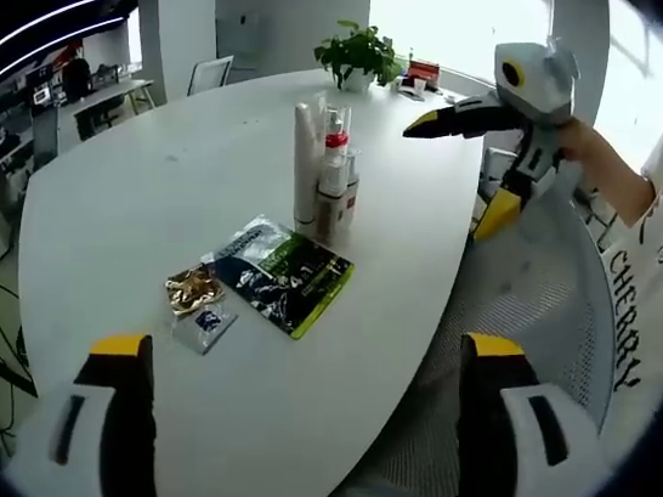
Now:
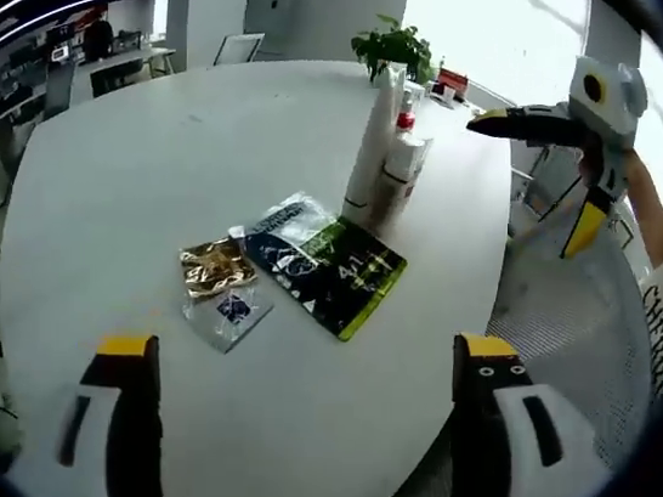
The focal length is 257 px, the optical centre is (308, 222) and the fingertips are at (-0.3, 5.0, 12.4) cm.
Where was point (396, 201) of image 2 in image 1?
[336, 214]
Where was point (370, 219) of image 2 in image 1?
[317, 233]
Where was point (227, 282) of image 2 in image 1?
[201, 300]
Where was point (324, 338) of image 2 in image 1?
[280, 338]
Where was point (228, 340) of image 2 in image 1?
[204, 345]
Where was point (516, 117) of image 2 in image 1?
[447, 116]
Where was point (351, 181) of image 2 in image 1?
[295, 202]
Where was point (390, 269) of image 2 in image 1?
[339, 274]
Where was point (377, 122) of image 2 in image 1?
[301, 150]
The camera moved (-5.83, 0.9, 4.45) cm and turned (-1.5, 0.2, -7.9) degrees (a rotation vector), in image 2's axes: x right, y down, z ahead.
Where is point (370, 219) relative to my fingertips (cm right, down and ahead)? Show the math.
Same point in image 1: (317, 233)
Lens distortion: small
Corrected for the turn = (317, 233) rotated by (1.5, -0.2, 7.9) degrees = (315, 227)
Disparity in x = 315 − 370 = -55 px
Pixels from centre = 315 − 308 = 7 px
Depth = (focal length × move right − pixels from centre × move ahead) / disparity = (257 × (-5.83) − 7 × 4.45) / (-55) = (-1498.31 − 31.15) / (-55) = -1529.46 / (-55) = 27.8 cm
Right of the camera ≈ 6.9 cm
Down from the camera ≈ -0.4 cm
Offset = (right, down, depth) − fingertips = (6.9, -0.4, 27.8) − (-0.3, 5.0, 12.4) = (7.2, -5.4, 15.4) cm
Is that point where the fingertips would close? no
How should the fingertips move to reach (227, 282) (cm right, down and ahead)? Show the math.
Same point in image 1: (201, 300)
Lens distortion: too large to triangulate
Depth ≈ 21.7 cm
Right of the camera ≈ -7.3 cm
Down from the camera ≈ 5.3 cm
Offset = (right, down, depth) − fingertips = (-7.3, 5.3, 21.7) − (-0.3, 5.0, 12.4) = (-7.0, 0.3, 9.3) cm
Is that point where the fingertips would close? no
